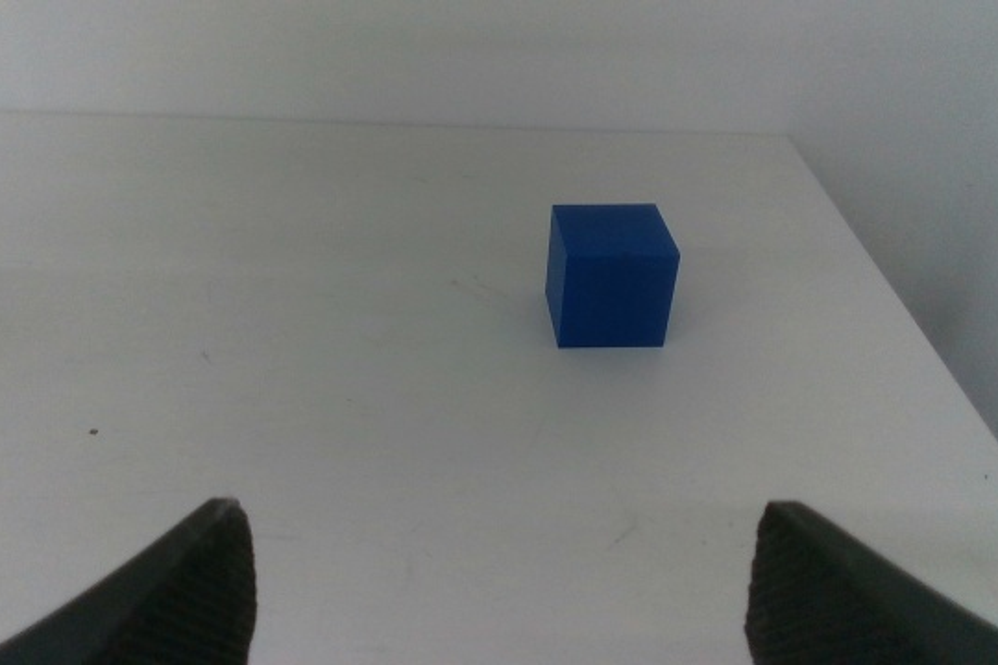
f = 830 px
- Check whether the blue cube sits less than 18 cm away from the jaw tips.
- No
